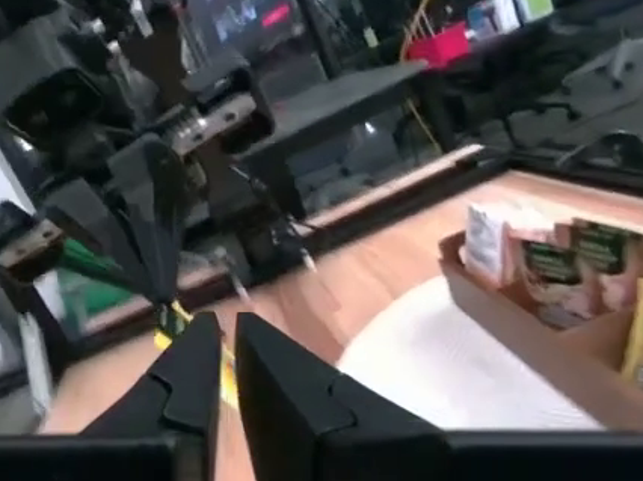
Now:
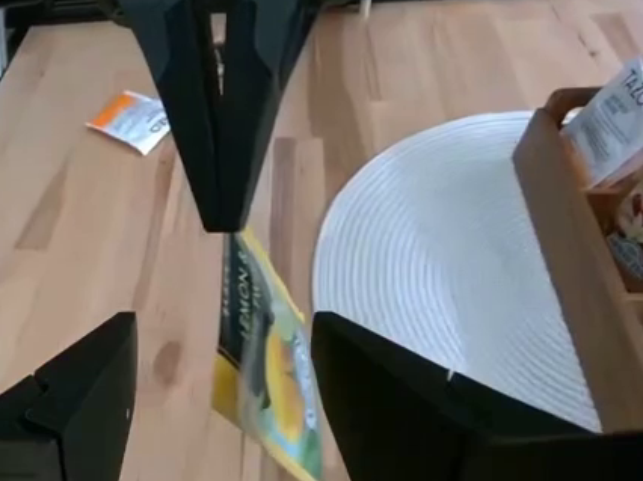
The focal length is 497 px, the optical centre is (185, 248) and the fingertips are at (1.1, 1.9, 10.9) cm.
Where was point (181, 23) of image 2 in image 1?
[89, 195]
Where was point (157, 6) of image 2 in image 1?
[75, 191]
